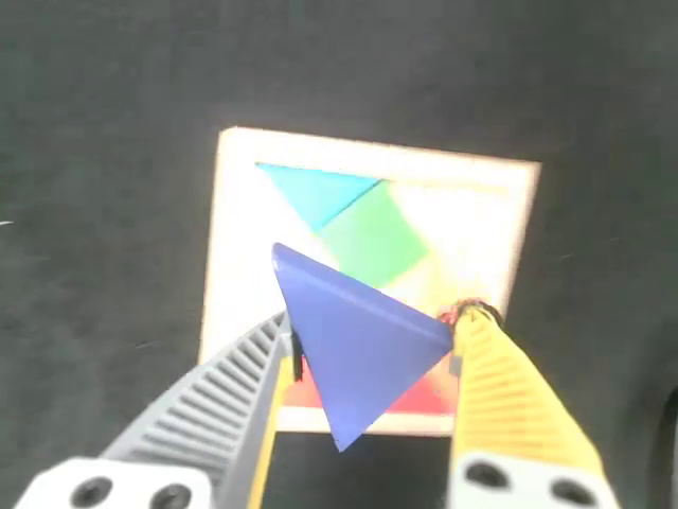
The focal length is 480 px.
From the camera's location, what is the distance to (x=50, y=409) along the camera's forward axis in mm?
198

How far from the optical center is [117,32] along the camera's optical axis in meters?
0.169

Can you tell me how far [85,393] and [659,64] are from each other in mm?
261

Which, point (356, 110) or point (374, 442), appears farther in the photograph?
point (374, 442)

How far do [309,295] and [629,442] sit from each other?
0.204 meters

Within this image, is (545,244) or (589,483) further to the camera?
(545,244)

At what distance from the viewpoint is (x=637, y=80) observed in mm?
184

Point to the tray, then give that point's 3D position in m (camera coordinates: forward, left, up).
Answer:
[372, 147], at (0.176, -0.016, 0.037)

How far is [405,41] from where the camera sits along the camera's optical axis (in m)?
0.173

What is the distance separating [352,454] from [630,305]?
0.455 feet

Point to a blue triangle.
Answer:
[366, 344]

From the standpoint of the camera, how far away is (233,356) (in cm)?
10.7

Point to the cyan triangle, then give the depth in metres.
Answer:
(318, 192), 0.180 metres

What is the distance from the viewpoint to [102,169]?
0.178 metres

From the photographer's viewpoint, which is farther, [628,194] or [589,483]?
[628,194]

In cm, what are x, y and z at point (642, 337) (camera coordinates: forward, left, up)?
(21.6, -14.1, -4.0)

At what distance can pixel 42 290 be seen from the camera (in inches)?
7.34

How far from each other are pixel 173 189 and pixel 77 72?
0.051m

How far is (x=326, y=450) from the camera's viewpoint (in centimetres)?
21.5

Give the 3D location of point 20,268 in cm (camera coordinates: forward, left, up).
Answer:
(18.4, 11.7, -0.8)
